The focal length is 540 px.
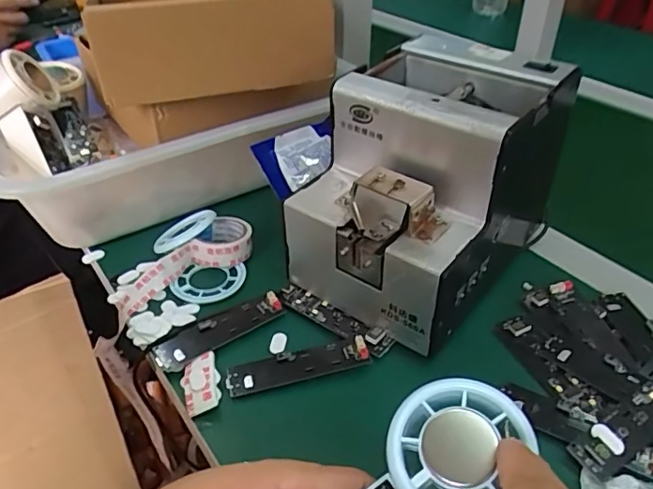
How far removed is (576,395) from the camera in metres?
0.333

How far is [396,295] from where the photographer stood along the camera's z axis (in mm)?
345

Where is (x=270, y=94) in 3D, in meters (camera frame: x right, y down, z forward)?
(-0.047, -0.128, 0.463)

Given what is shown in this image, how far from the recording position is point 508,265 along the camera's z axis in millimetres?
438

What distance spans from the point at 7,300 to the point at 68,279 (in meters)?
0.098

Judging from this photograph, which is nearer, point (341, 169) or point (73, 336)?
point (341, 169)

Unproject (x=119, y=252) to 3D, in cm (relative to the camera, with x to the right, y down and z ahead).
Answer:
(-17.4, 0.7, 45.7)

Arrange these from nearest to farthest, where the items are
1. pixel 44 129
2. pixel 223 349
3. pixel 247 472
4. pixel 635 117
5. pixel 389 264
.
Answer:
pixel 247 472 < pixel 389 264 < pixel 223 349 < pixel 44 129 < pixel 635 117

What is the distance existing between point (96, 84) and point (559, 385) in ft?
1.669

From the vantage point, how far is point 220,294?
410 mm

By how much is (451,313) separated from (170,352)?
7.36 inches

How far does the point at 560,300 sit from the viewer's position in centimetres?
38.6

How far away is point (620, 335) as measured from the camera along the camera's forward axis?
36.9 centimetres

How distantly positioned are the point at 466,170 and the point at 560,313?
0.132 meters

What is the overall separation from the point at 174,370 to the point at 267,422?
0.241ft

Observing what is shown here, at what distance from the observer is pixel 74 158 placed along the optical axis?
1.557ft

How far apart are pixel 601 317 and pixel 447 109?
18.3cm

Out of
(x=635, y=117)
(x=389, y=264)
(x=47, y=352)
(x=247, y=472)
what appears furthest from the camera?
(x=47, y=352)

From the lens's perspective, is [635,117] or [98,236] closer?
[98,236]

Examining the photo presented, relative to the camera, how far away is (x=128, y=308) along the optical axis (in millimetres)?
403

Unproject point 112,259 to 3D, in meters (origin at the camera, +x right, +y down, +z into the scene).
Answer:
(-0.179, 0.012, 0.453)

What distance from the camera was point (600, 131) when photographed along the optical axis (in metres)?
0.752

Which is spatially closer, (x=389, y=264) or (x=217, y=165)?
(x=389, y=264)
